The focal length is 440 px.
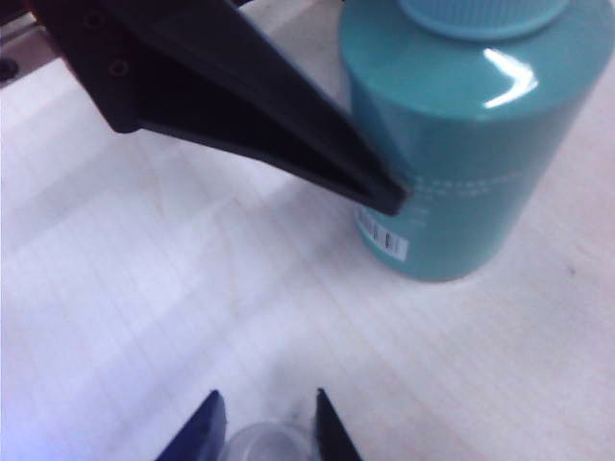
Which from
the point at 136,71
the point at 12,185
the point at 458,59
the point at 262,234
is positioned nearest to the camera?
the point at 458,59

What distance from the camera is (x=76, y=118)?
0.588ft

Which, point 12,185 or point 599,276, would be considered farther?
point 12,185

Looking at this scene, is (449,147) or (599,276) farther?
(599,276)

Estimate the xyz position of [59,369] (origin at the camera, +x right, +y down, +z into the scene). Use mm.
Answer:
(-77, 43, 133)

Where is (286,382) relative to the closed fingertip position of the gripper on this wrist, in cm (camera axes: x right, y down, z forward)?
(0.2, 0.6, 2.7)

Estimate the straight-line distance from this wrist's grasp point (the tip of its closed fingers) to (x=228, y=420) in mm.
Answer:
32

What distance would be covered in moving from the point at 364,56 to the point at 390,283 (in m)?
0.070

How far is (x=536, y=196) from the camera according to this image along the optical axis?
5.34 inches

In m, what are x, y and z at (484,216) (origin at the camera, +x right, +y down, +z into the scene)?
(0.040, -0.003, 0.102)

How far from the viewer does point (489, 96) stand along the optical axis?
0.240 feet

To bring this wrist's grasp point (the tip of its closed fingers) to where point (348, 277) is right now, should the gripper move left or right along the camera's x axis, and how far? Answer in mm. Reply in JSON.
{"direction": "right", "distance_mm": 20}

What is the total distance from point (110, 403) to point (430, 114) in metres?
0.117

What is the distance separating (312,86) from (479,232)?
0.178ft

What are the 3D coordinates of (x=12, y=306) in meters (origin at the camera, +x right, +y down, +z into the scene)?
(-0.100, 0.026, 0.145)

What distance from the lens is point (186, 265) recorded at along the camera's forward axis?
0.468 ft

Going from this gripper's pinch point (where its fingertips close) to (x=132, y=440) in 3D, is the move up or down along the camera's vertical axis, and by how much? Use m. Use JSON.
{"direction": "down", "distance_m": 0.021}

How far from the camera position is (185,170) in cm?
16.0

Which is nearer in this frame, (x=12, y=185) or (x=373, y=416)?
(x=373, y=416)

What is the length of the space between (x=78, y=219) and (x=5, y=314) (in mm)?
38

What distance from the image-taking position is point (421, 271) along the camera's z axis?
124 mm

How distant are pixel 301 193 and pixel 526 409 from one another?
9.0 centimetres

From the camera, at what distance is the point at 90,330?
0.451 feet

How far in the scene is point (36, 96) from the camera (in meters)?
0.189

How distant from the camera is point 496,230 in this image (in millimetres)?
111

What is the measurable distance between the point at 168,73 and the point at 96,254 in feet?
0.224

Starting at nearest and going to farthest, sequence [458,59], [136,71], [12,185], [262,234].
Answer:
[458,59], [136,71], [262,234], [12,185]
